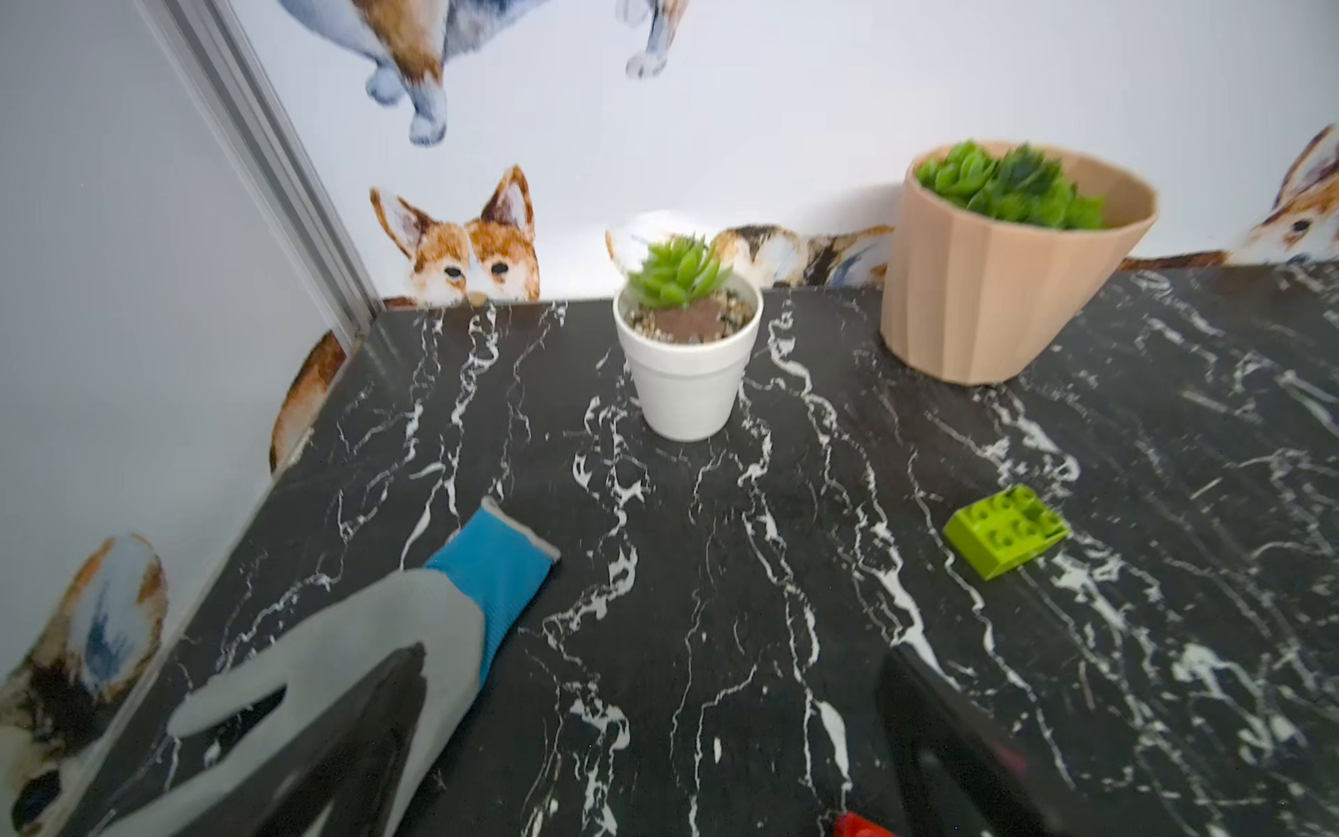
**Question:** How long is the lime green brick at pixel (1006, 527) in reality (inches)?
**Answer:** roughly 2.1 in

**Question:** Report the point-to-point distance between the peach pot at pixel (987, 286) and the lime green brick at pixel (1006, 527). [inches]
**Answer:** roughly 5.3 in

